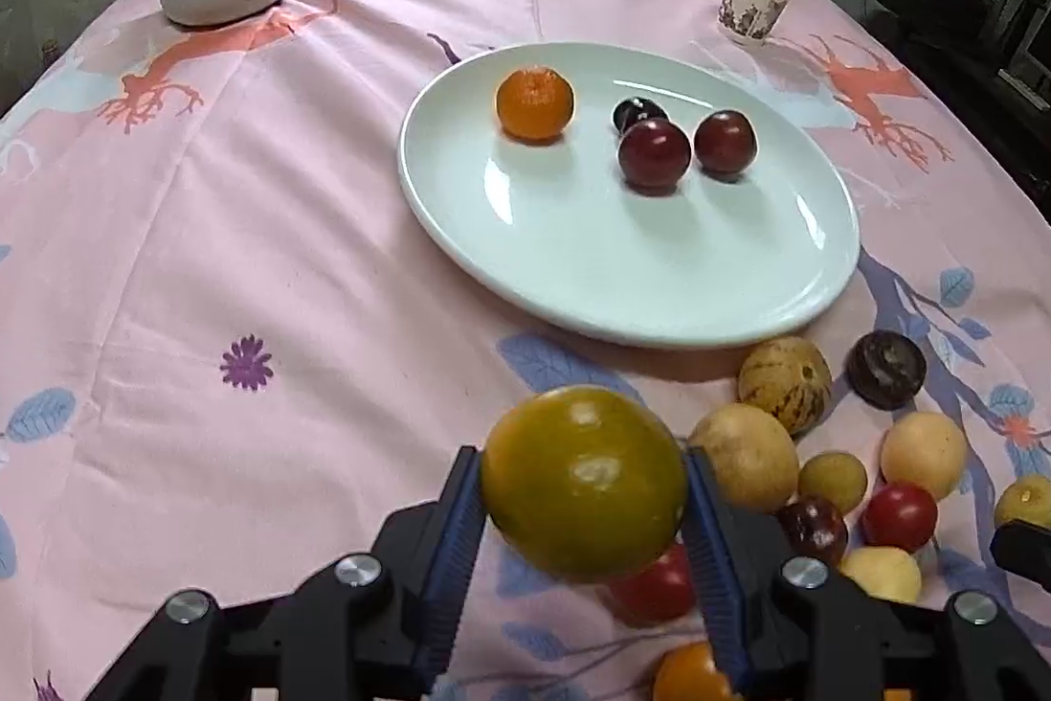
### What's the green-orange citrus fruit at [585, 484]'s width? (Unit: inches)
1.5 inches.

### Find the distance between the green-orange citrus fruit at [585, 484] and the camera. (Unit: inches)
4.0 inches.

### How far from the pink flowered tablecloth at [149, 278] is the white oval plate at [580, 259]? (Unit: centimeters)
22.0 centimeters.

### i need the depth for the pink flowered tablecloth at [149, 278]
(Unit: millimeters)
235 millimeters.

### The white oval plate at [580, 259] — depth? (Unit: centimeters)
28.7 centimeters.

